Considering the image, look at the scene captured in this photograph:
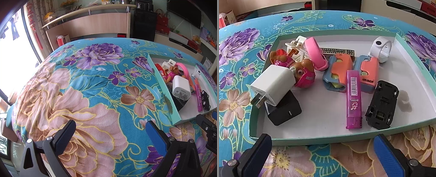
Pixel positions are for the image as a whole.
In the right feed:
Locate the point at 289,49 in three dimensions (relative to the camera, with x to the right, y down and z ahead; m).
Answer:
(-0.071, -0.074, 0.231)

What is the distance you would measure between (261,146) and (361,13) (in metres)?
0.48

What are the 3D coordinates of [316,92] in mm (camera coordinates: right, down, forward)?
(-16, 6, 198)

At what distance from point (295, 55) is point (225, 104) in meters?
0.16

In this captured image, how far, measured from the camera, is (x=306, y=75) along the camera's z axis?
7.05 inches

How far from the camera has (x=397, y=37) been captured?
0.916 ft

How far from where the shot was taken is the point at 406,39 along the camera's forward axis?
31.5cm

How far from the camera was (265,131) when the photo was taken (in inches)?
6.16

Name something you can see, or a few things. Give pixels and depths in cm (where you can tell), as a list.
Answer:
- overturned black toy car [381, 107]: 15.4 cm
- pink band [314, 53]
- white cube-shaped charger [273, 85]: 13.6 cm
- tray [301, 140]: 13.0 cm
- black charger block [285, 111]: 15.6 cm
- white clip [296, 44]: 21.3 cm

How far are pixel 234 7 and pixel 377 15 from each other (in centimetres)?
177.0

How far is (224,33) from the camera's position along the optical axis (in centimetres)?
38.6

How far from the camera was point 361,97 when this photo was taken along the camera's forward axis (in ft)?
0.63

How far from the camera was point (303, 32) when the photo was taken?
0.888 feet

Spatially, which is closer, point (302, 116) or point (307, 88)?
point (302, 116)

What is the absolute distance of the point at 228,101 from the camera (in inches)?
7.37

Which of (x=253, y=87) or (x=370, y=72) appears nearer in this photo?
(x=253, y=87)

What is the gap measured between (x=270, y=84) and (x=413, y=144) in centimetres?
20.1

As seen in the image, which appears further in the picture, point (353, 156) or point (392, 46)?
point (392, 46)
